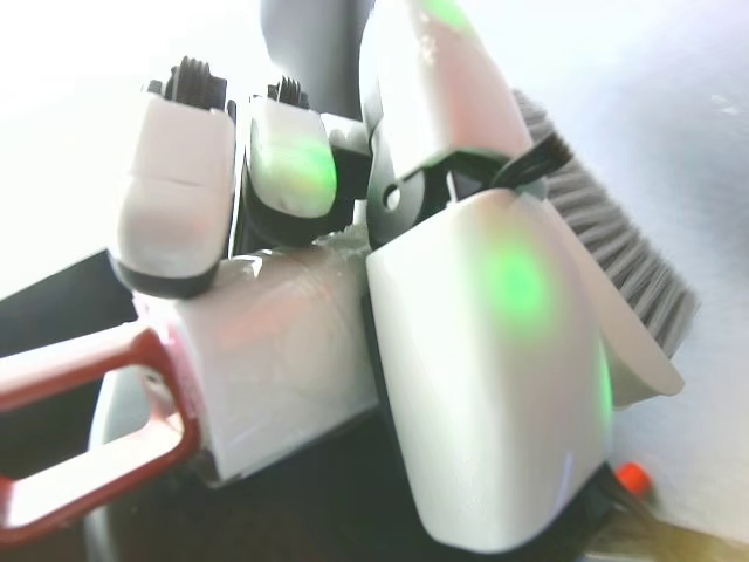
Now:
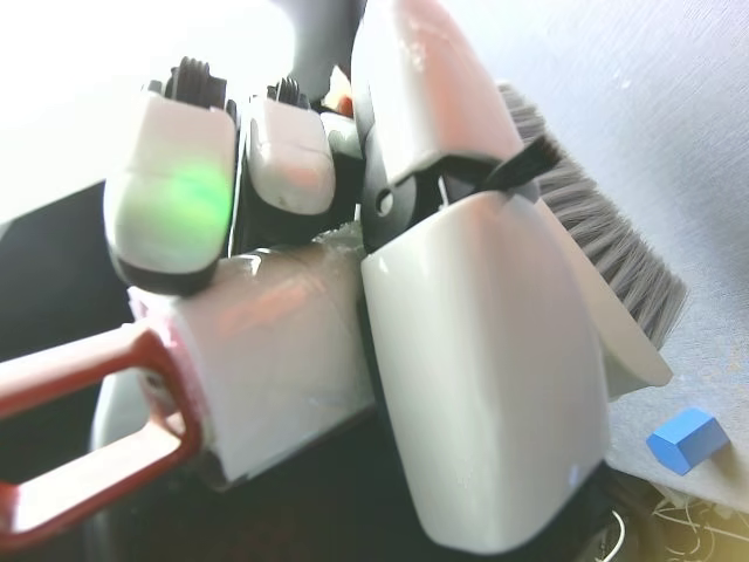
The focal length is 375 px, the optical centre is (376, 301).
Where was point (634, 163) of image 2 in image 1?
[701, 200]
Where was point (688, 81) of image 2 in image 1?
out of view
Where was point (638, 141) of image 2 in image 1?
[706, 175]
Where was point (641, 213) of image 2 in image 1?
[712, 256]
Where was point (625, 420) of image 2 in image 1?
[690, 478]
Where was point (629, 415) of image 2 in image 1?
[695, 472]
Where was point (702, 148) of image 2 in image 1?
out of view
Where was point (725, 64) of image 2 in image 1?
out of view
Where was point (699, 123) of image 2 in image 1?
out of view
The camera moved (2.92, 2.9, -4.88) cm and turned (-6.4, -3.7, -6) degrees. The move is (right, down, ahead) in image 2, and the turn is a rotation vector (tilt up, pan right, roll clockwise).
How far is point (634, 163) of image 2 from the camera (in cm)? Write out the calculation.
In image 1: (701, 200)
Lens distortion: too large to triangulate
Estimated depth ≈ 21.1 cm
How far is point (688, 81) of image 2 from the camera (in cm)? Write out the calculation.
In image 1: out of view, so can't triangulate
Estimated depth ≈ 16.5 cm
